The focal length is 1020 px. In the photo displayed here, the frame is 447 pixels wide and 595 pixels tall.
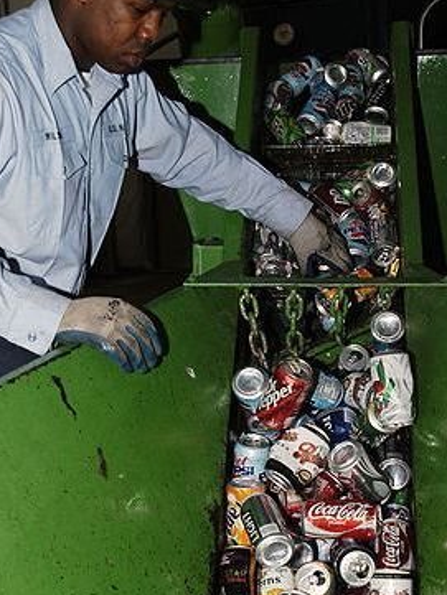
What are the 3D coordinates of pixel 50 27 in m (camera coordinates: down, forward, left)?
(-0.66, 2.52, 0.43)

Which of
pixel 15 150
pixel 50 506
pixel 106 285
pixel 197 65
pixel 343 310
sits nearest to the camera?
pixel 50 506

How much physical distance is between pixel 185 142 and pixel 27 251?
82cm

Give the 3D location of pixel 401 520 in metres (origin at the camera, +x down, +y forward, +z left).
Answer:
(0.54, 2.47, -0.43)

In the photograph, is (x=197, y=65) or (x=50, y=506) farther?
(x=197, y=65)

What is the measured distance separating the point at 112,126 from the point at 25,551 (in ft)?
4.53

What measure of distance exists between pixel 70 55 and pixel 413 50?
6.04 ft

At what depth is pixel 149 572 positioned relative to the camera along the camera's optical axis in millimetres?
2200

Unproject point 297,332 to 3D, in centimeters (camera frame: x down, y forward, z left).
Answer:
(10, 287, -21)

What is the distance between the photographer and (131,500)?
85.9 inches

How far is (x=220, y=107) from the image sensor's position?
400cm

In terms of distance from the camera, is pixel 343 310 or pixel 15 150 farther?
pixel 343 310

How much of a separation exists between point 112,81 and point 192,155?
490mm

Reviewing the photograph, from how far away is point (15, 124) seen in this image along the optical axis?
2.37 meters

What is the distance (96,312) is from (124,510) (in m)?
0.43

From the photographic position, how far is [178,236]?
10742mm

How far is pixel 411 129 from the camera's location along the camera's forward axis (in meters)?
3.53

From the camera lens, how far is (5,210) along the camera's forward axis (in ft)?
7.96

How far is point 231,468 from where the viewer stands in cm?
280

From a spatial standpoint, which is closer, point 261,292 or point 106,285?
point 261,292

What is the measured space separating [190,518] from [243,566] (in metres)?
0.18

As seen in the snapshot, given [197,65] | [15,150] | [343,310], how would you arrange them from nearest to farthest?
1. [15,150]
2. [343,310]
3. [197,65]

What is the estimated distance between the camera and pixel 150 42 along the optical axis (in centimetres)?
255
